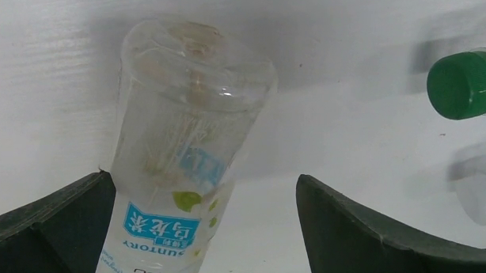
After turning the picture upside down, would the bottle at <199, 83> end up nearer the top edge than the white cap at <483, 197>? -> no
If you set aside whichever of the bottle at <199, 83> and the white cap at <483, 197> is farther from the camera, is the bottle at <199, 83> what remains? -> yes
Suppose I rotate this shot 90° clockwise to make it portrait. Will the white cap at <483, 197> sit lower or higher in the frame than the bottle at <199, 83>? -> lower
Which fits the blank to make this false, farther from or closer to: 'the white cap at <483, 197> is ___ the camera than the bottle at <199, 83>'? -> closer to
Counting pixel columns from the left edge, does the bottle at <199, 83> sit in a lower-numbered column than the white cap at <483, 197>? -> yes
